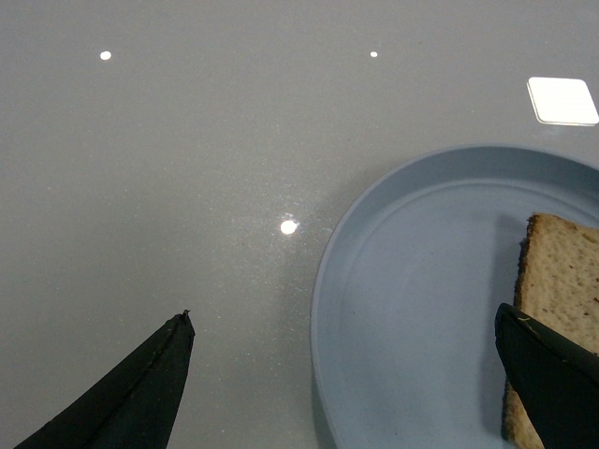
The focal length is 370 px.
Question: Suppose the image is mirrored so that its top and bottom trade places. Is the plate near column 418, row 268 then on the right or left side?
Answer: right

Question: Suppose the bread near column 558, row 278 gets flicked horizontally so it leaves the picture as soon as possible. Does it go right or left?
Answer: right

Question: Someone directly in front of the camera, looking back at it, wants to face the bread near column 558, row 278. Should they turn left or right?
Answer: left

